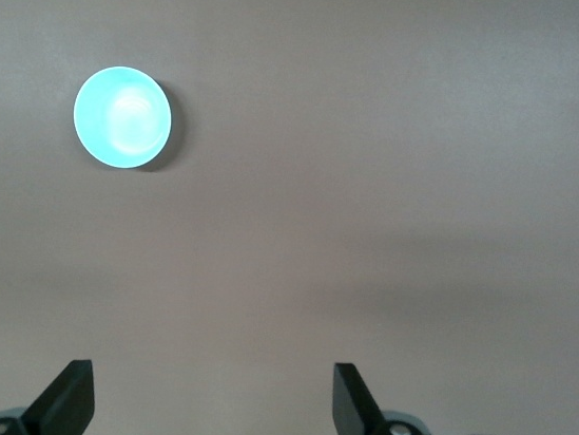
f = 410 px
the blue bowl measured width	116 millimetres
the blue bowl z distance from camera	524 millimetres
